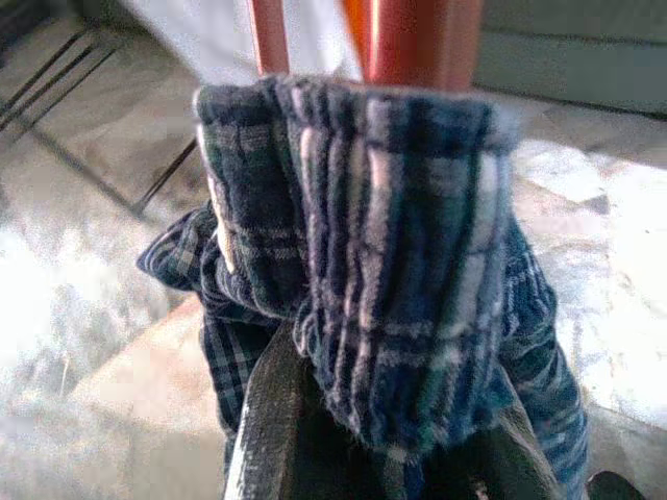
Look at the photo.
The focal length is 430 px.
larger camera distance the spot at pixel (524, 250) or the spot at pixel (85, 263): The spot at pixel (85, 263).
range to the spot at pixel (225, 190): 63 mm.
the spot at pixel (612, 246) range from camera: 820 mm.
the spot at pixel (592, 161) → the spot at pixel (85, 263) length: 1221 mm.
